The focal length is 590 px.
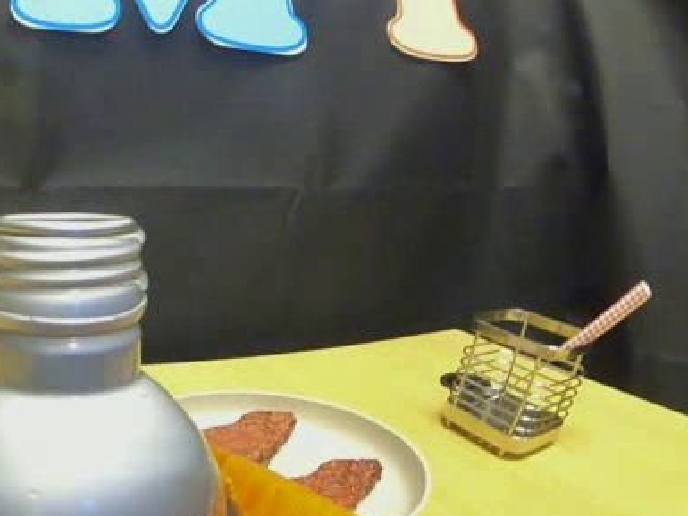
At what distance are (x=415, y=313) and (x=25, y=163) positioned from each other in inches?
20.74

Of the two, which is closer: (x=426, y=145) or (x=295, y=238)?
(x=295, y=238)

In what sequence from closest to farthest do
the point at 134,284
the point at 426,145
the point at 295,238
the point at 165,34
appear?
1. the point at 134,284
2. the point at 165,34
3. the point at 295,238
4. the point at 426,145

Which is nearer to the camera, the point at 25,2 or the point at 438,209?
the point at 25,2

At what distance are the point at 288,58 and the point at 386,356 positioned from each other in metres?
0.364

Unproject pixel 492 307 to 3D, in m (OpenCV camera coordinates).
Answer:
(0.237, 0.086, 0.891)

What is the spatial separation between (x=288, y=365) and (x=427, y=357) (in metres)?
0.154

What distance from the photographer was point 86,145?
47.3 centimetres

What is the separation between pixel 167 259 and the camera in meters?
0.539

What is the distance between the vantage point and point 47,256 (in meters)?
0.086

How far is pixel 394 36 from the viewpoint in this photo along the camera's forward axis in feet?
2.281

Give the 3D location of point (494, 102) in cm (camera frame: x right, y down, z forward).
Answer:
(24.3, -24.5, 83.5)

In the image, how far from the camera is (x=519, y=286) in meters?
0.931

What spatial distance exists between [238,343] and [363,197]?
0.772 ft

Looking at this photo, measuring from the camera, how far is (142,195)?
20.18 inches

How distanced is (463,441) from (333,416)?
108mm

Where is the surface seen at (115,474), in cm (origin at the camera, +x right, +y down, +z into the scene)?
(-3.4, 4.2, 8.6)

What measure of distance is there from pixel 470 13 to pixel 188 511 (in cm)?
86.6

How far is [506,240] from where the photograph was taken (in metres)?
0.884

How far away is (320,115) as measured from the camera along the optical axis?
62.8 centimetres

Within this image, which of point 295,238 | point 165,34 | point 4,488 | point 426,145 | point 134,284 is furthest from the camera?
point 426,145

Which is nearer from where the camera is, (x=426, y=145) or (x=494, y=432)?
(x=494, y=432)

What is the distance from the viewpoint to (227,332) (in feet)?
1.961
